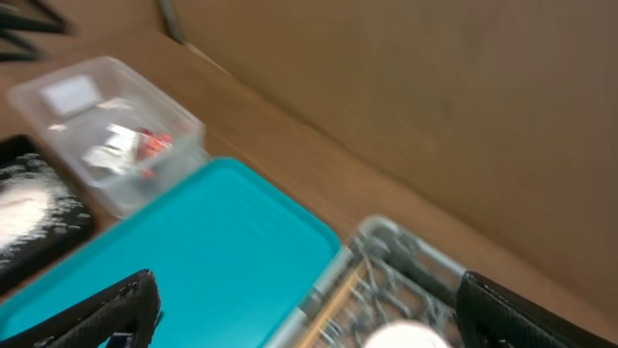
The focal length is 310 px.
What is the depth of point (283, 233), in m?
0.51
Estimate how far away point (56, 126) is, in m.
0.63
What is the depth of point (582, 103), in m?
0.34
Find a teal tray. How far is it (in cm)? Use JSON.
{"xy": [193, 241], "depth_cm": 49.5}
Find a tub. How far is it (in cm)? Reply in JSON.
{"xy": [106, 115], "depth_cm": 67.6}
